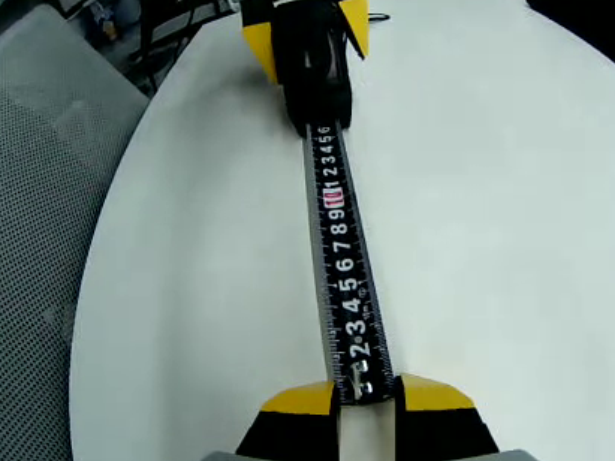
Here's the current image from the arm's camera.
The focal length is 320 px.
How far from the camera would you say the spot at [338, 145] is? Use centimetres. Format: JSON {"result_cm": 18.8}
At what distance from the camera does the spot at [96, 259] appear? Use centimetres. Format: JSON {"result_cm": 19.9}
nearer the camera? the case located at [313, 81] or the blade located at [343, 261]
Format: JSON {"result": "blade"}
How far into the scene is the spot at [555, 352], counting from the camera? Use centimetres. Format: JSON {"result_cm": 10.6}
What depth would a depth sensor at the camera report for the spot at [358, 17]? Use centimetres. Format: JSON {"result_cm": 18.2}
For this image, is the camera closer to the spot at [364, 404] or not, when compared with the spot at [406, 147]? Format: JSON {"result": true}
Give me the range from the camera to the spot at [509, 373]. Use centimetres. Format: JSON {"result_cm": 10.9}
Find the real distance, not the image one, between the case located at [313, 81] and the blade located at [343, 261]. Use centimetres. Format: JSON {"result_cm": 11.3}
